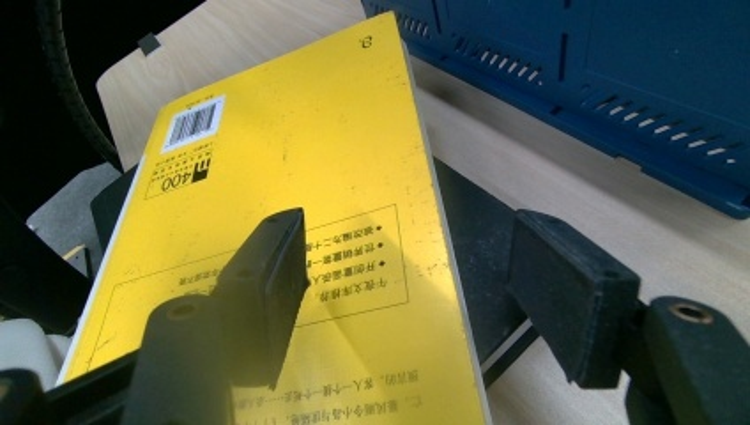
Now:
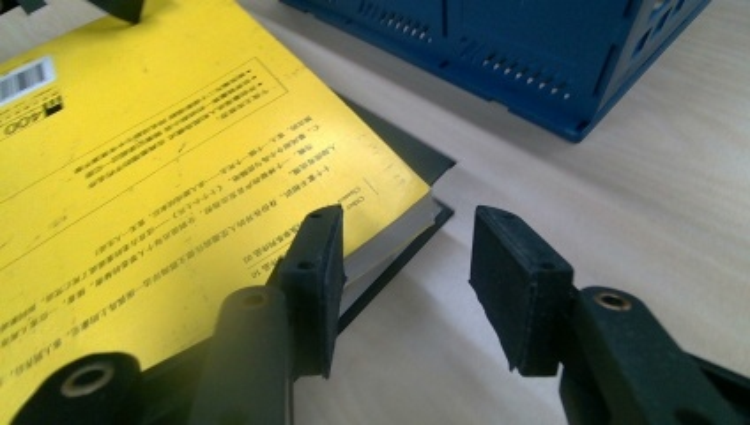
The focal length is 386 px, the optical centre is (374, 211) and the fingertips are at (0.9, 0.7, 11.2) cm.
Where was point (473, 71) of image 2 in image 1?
[594, 121]
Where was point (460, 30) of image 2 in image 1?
[582, 76]
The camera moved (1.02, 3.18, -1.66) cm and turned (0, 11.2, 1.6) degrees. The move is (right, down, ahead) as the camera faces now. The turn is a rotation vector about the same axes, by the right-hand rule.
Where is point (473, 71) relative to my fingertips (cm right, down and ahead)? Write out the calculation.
In image 1: (594, 121)
Lens distortion: small
Without the rotation = (594, 121) rotated by (0, -11.2, -1.6) degrees = (501, 124)
Parallax in y = 124 − 71 = 53 px
Pixels from centre = 124 − 211 = -87 px
Depth = (focal length × move down − pixels from centre × move ahead) / parallax = (386 × 3.18 − (-87) × (-1.66)) / 53 = (1227.48 − 144.42) / 53 = 1083.06 / 53 = 20.4 cm
Right of the camera = (x − centre x) × depth / focal length = (473 − 374) × 20.4 / 386 = 5.2 cm
Down from the camera = (y − centre y) × depth / focal length = (71 − 211) × 20.4 / 386 = -7.4 cm
From the fingertips = (right, down, depth) − fingertips = (5.2, -7.4, 20.4) − (0.9, 0.7, 11.2) = (4.3, -8.1, 9.2) cm
Between the fingers? no
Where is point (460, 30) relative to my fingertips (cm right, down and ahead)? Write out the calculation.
In image 1: (582, 76)
Lens distortion: small
Without the rotation = (582, 76) rotated by (0, -11.2, -1.6) degrees = (489, 82)
Parallax in y = 82 − 30 = 52 px
Pixels from centre = 82 − 211 = -129 px
Depth = (focal length × move down − pixels from centre × move ahead) / parallax = (386 × 3.18 − (-129) × (-1.66)) / 52 = (1227.48 − 214.14) / 52 = 1013.34 / 52 = 19.5 cm
Right of the camera = (x − centre x) × depth / focal length = (460 − 374) × 19.5 / 386 = 4.3 cm
Down from the camera = (y − centre y) × depth / focal length = (30 − 211) × 19.5 / 386 = -9.1 cm
From the fingertips = (right, down, depth) − fingertips = (4.3, -9.1, 19.5) − (0.9, 0.7, 11.2) = (3.4, -9.8, 8.3) cm
Between the fingers? no
